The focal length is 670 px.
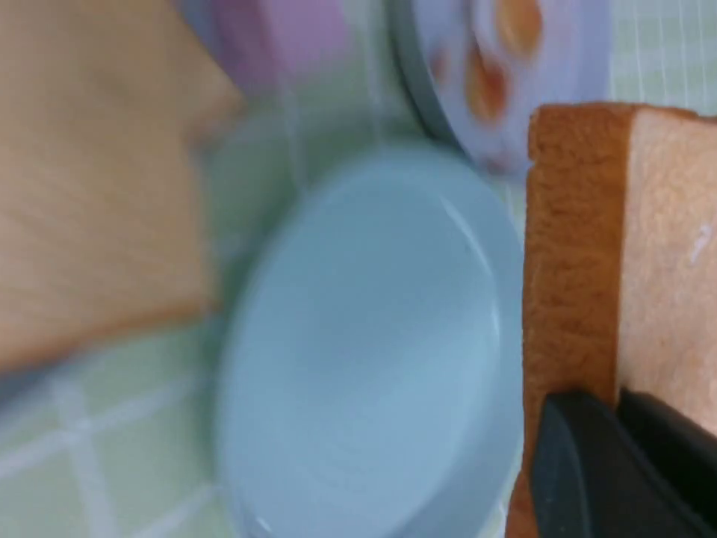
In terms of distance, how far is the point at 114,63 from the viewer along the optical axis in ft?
0.514

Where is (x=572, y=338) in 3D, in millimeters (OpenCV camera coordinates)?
(34, 11, 109)

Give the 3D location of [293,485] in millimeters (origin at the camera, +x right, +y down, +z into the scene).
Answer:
(-23, 78, 242)

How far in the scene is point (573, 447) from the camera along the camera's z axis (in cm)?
9.8

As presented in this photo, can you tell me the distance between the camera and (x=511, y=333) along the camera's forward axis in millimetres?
339

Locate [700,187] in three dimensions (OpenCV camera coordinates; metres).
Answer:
(0.057, -0.014, 0.116)

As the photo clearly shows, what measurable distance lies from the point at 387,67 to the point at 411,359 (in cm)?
12.5

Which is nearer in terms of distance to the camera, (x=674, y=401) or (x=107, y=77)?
(x=674, y=401)

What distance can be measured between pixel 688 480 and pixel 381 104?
218mm

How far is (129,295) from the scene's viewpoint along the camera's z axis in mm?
152

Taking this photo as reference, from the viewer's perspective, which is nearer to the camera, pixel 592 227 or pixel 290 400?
pixel 592 227

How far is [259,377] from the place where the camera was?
229mm

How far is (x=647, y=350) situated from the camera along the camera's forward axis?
0.114 metres

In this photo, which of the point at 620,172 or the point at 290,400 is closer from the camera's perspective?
the point at 620,172

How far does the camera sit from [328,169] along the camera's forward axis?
0.259 m

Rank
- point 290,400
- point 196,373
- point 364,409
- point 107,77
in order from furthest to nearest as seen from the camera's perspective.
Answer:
point 364,409
point 290,400
point 196,373
point 107,77

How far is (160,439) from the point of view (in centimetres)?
20.2

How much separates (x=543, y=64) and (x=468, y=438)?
210 mm

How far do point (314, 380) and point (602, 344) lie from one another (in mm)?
156

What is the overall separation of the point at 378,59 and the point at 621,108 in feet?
0.629

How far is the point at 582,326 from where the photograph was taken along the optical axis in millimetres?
108

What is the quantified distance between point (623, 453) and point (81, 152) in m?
0.124

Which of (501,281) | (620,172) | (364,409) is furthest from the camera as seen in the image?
(501,281)
